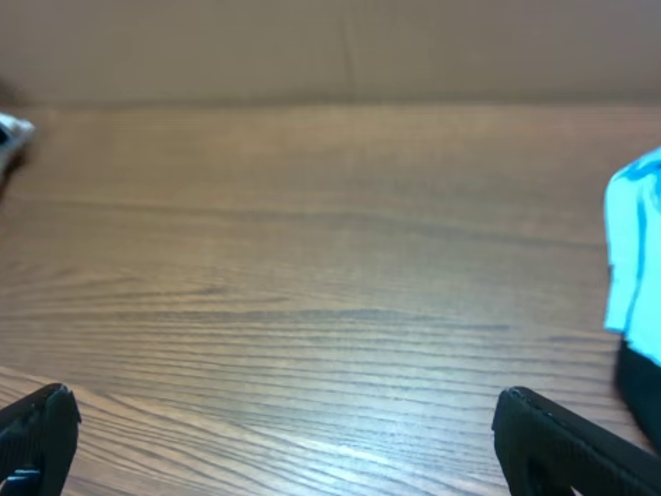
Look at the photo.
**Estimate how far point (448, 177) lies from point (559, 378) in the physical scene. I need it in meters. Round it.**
0.21 meters.

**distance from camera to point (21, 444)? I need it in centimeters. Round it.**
7 centimeters.

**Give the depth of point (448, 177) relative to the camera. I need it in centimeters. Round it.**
47 centimeters.

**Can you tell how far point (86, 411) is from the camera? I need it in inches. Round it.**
16 inches.

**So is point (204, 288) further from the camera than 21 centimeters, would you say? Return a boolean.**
True

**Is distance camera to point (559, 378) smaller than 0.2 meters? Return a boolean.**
False

